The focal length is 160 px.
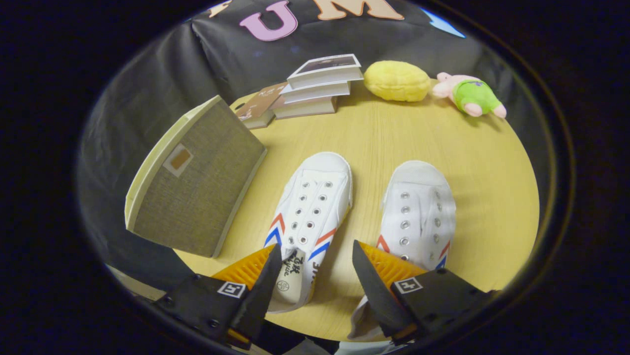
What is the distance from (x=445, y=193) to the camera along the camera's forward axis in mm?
136

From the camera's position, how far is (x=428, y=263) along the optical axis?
3.89 inches

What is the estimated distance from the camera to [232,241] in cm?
23.3

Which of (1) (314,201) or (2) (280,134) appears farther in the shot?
(2) (280,134)

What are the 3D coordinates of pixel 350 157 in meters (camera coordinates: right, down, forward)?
(0.057, -0.037, 0.252)

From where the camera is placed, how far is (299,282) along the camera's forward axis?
0.415 feet

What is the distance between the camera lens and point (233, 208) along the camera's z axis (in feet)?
0.89

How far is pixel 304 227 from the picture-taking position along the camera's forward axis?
16.4 centimetres

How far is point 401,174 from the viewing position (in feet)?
0.56

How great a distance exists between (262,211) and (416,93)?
401mm

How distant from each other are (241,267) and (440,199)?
19.7 centimetres

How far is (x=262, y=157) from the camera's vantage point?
1.068 feet

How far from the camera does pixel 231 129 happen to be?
24.5 cm

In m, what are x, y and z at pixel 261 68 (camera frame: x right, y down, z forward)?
(-0.295, -0.687, 0.663)

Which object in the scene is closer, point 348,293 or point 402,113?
point 348,293

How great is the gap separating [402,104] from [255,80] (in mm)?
830

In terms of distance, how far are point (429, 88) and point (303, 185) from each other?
1.181 ft

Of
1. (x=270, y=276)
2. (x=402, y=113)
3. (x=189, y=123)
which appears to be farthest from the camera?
(x=402, y=113)

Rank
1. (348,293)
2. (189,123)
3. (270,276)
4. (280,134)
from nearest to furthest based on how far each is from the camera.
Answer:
(270,276)
(348,293)
(189,123)
(280,134)

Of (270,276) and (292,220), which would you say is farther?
(292,220)

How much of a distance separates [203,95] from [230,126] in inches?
32.30

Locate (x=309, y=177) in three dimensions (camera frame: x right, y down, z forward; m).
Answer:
(-0.006, 0.000, 0.201)

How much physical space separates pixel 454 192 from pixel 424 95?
25.7 cm
